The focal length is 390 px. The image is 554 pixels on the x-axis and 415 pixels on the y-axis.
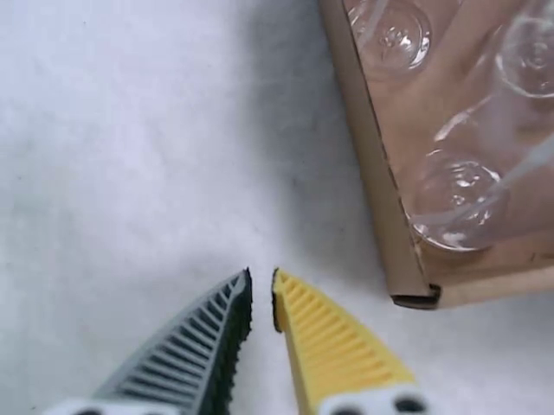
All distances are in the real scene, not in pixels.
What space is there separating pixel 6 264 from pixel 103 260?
1.62 inches

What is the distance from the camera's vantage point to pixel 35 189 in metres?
0.171

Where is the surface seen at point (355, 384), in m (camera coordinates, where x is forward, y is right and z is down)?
(0.084, 0.017, 0.037)

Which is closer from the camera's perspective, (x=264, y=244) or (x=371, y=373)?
(x=371, y=373)

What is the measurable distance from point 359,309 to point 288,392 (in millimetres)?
42

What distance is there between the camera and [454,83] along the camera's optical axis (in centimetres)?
16.9

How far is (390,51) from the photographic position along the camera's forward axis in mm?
172

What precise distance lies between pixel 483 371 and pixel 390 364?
3.38 inches

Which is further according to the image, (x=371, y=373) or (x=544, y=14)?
(x=544, y=14)

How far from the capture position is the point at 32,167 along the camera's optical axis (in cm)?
17.4

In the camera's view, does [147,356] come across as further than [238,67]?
No

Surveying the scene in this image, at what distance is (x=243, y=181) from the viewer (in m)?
0.169

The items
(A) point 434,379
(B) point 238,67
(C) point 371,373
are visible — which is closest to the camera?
(C) point 371,373

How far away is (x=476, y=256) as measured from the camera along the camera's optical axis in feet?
0.518

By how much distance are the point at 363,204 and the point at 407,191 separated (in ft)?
0.064

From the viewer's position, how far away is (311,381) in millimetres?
85

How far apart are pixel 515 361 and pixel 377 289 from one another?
0.191ft

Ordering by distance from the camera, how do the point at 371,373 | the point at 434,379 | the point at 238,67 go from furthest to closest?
1. the point at 238,67
2. the point at 434,379
3. the point at 371,373

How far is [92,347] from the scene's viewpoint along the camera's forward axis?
157 millimetres

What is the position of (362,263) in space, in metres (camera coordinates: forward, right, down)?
(0.160, 0.035, 0.022)

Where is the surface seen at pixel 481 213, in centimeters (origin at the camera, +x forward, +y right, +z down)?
(15.7, 8.1, 0.2)

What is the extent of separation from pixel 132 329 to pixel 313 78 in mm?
133

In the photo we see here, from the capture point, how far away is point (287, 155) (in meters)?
0.170
